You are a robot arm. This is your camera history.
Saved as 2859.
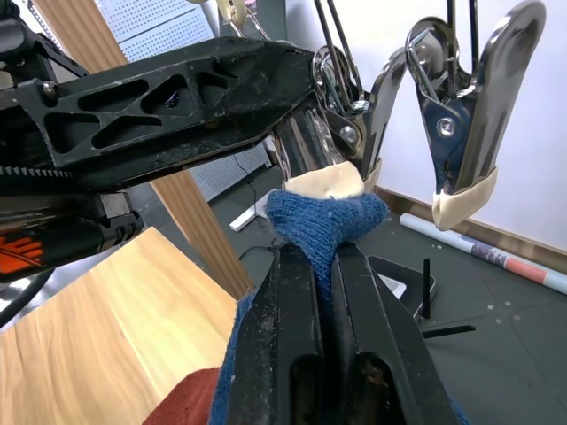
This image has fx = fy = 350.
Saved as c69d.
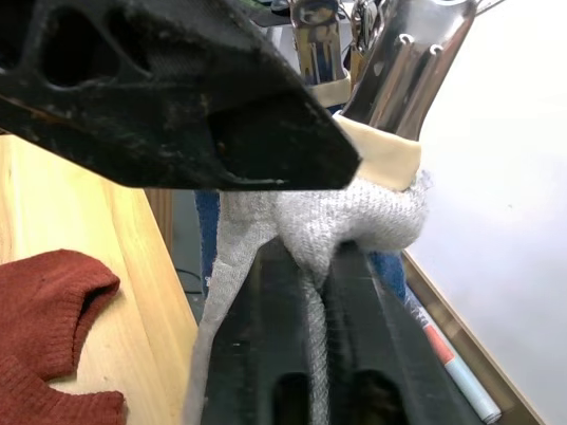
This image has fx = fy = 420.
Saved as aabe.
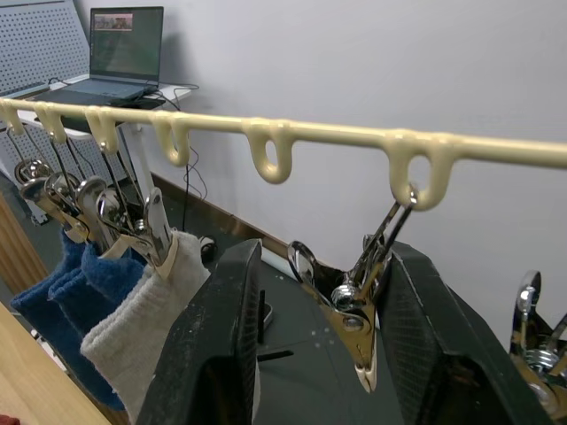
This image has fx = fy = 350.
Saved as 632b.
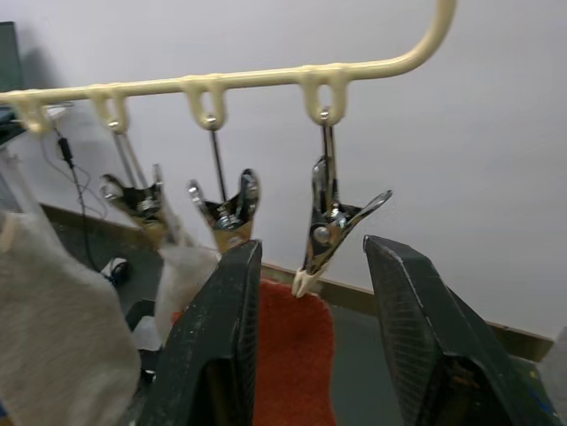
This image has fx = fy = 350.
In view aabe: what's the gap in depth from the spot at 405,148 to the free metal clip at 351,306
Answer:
2.6 cm
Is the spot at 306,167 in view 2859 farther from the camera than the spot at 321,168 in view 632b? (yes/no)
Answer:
no
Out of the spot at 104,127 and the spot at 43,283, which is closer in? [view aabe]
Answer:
the spot at 104,127
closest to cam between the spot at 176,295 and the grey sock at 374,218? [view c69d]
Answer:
the grey sock at 374,218
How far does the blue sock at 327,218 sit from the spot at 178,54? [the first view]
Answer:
5.4 cm
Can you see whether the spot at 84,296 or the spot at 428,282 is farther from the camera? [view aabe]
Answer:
the spot at 84,296
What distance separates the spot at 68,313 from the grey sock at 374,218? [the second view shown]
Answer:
22.6 cm
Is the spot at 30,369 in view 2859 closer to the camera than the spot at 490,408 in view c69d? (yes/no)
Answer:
yes
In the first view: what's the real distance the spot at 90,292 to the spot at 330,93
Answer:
42.9 cm
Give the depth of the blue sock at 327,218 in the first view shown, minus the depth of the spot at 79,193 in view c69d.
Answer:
-24.3 cm
